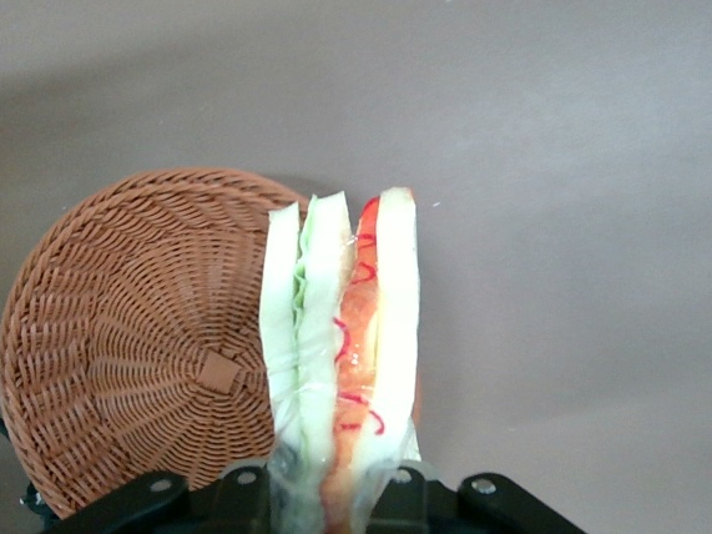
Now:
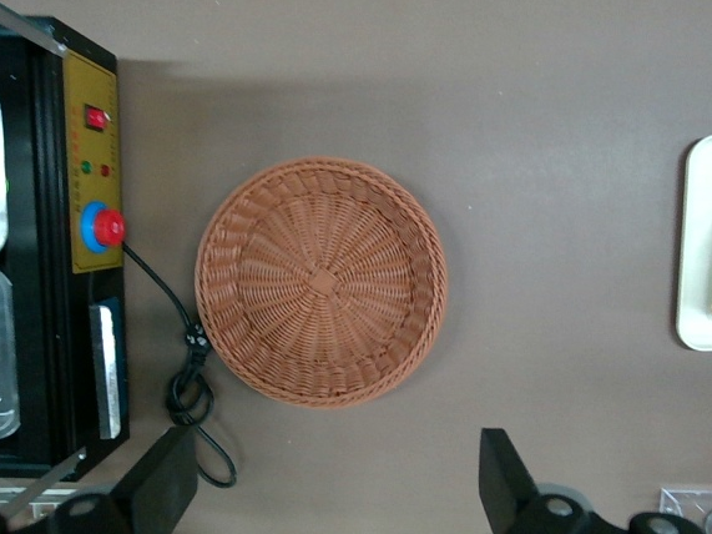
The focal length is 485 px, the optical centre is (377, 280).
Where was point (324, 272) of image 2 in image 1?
[216, 358]
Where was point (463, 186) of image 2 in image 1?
[418, 171]
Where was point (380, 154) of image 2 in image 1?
[271, 146]
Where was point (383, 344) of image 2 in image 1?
hidden
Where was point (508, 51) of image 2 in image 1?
out of view
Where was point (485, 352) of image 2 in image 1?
[510, 436]
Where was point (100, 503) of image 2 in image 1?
on the gripper
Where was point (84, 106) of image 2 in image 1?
out of view
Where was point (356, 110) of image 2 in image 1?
[216, 83]
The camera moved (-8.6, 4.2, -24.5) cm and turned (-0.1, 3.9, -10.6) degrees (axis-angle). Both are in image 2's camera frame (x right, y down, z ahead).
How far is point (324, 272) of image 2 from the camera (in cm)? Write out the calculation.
Same point in image 1: (216, 358)
Lens distortion: small
With the camera's turn undone = (216, 358) rotated by (0.1, -3.9, 10.6) degrees = (167, 324)
Shift in x = 167 - 324 = -157 px
Pixels from centre = 167 - 377 = -210 px
Depth = (focal length * move right - pixels from centre * move ahead) / shift = (485 * (-8.6) - (-210) * (-24.5)) / (-157) = (-4171 - 5145) / (-157) = -9316 / (-157) = 59.3 cm
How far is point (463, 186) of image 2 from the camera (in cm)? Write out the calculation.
Same point in image 1: (418, 171)
Lens distortion: small
With the camera's turn undone = (418, 171) rotated by (0.1, -3.9, 10.6) degrees = (404, 177)
Shift in x = 404 - 463 = -59 px
Pixels from centre = 404 - 377 = 27 px
Depth = (focal length * move right - pixels from centre * move ahead) / shift = (485 * (-8.6) - 27 * (-24.5)) / (-59) = (-4171 - (-661.5)) / (-59) = -3509.5 / (-59) = 59.5 cm
